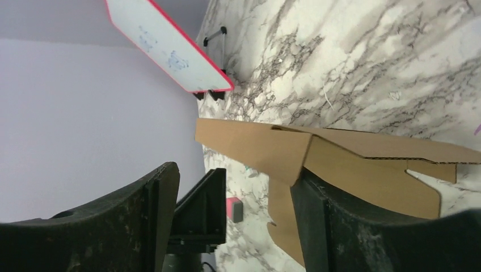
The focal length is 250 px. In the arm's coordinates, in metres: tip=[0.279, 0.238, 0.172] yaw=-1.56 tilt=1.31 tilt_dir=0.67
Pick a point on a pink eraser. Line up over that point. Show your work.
Pink eraser: pixel (234, 206)
Spot straight below the gripper: (256, 167)
Gap right in the image: about -0.338 m
Gap up in the image: about -0.125 m
Image right, in the arm's axes = (cos(yaw), sin(yaw)) = (cos(-1.56), sin(-1.56)) = (0.011, -1.000)
Image up, in the arm's axes = (-sin(yaw), cos(yaw)) = (1.000, 0.011)
Move = gap right * image right + gap up * image up = -0.338 * (0.011, -1.000) + (-0.125) * (1.000, 0.011) = (-0.129, 0.337) m
Target = tip + move = (0.279, 0.238) + (-0.129, 0.337) = (0.150, 0.575) m
Distance to move = sqrt((-0.129)^2 + 0.337^2) = 0.361 m
Lined up to begin with (within 0.02 m)? 0.361 >= 0.02, so no
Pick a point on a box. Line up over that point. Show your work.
Box: pixel (243, 140)
Spot straight below the gripper: (256, 167)
Gap right in the image: about -0.026 m
Gap up in the image: about 0.017 m
Image right, in the arm's axes = (cos(yaw), sin(yaw)) = (cos(-1.56), sin(-1.56)) = (0.011, -1.000)
Image up, in the arm's axes = (-sin(yaw), cos(yaw)) = (1.000, 0.011)
Move = gap right * image right + gap up * image up = -0.026 * (0.011, -1.000) + 0.017 * (1.000, 0.011) = (0.017, 0.026) m
Target = tip + move = (0.279, 0.238) + (0.017, 0.026) = (0.296, 0.264) m
Distance to move = sqrt(0.017^2 + 0.026^2) = 0.031 m
Lined up to begin with (within 0.02 m)? 0.031 >= 0.02, so no
